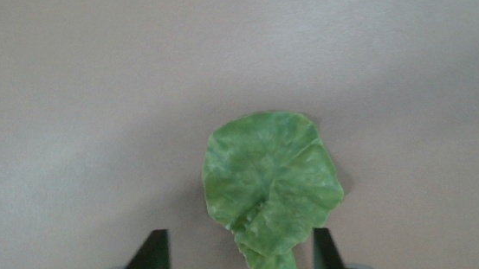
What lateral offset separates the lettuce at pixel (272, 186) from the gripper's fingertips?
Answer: Right: 0.019 m.
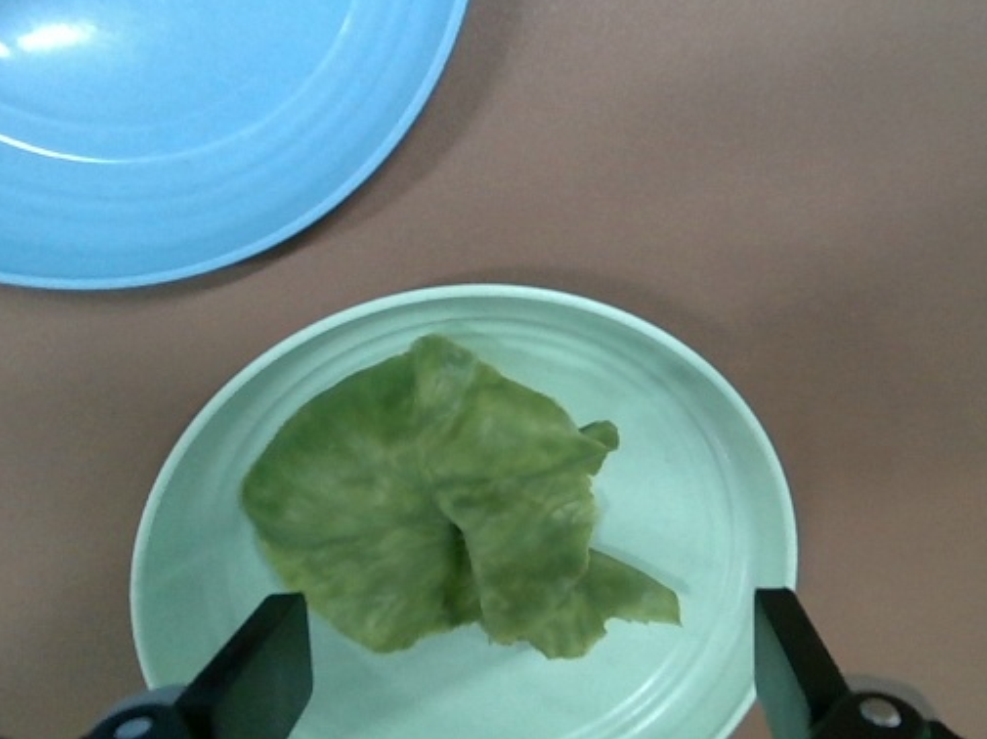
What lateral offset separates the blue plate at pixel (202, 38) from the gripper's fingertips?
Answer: Left: 0.089 m.
